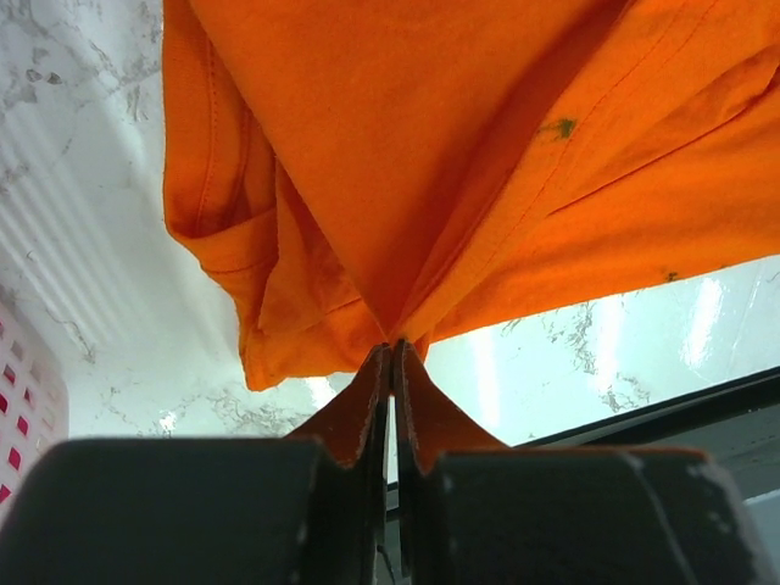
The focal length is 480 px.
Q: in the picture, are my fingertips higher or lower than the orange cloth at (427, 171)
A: lower
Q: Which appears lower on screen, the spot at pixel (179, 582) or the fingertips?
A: the spot at pixel (179, 582)
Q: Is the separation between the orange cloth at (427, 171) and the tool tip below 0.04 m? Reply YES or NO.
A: NO
